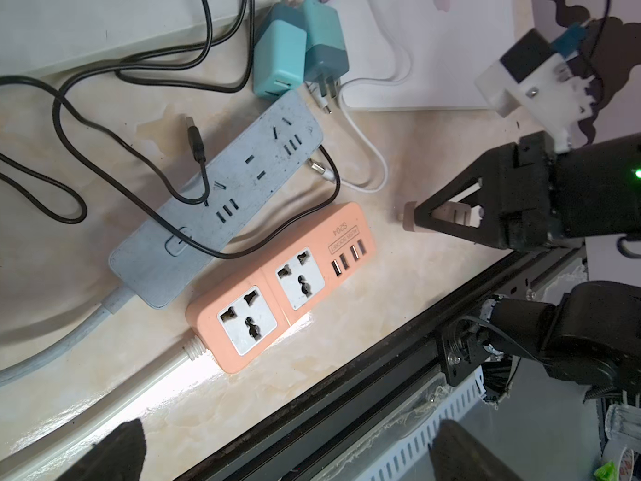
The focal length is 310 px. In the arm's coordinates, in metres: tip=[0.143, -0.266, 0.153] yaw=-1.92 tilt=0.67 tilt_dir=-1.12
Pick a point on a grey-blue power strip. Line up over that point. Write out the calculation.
Grey-blue power strip: pixel (221, 201)
Where the gripper would land: (191, 346)
Offset right in the image: about 0.017 m
Offset up in the image: about 0.090 m
Image right, in the arm's axes = (cos(yaw), sin(yaw)) = (cos(-1.92), sin(-1.92)) = (-0.342, -0.940)
Image up, in the arm's axes = (-sin(yaw), cos(yaw)) = (0.940, -0.342)
Move = offset right * image right + offset up * image up = 0.017 * (-0.342, -0.940) + 0.090 * (0.940, -0.342) = (0.079, -0.047) m
Goal = tip + move = (0.143, -0.266) + (0.079, -0.047) = (0.222, -0.313) m
Length of the move = sqrt(0.079^2 + (-0.047)^2) = 0.092 m
Lined up already (within 0.02 m)? 0.092 >= 0.02, so no
